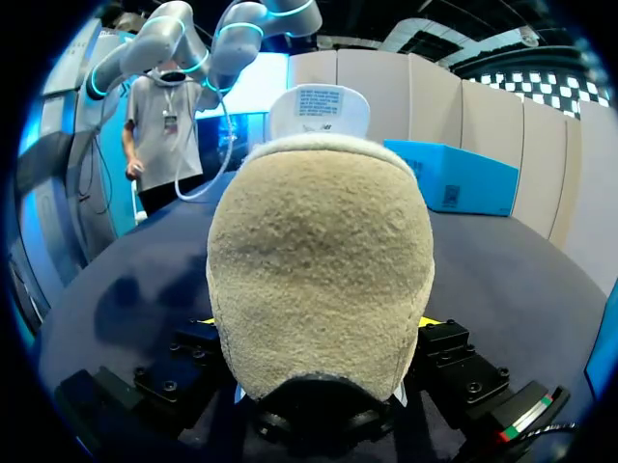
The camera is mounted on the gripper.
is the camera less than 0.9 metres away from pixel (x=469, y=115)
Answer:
no
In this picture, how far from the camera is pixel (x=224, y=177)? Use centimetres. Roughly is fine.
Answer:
72 centimetres
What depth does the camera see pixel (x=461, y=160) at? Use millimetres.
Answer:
325 millimetres
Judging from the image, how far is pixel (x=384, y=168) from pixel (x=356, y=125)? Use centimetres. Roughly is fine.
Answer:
10 centimetres
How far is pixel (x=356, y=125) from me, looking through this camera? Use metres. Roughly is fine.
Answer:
0.13 metres
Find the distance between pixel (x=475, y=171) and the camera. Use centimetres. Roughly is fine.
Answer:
33 centimetres
